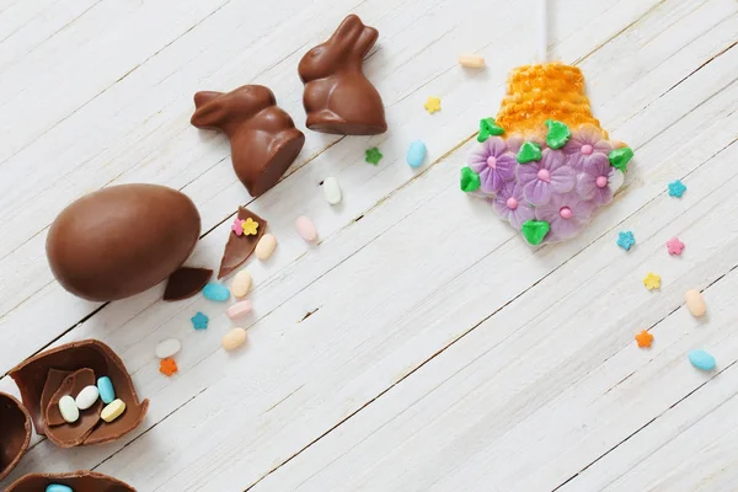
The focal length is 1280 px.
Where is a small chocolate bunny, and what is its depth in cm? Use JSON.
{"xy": [342, 84], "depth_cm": 61.1}
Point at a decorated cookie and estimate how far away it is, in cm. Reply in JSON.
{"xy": [545, 156], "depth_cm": 60.7}
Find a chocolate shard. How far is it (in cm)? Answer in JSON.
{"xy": [73, 363], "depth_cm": 61.6}
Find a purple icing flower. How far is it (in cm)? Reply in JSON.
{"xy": [565, 215], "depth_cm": 60.9}
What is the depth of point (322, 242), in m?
0.63
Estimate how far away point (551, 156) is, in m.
0.61
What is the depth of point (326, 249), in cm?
62.8
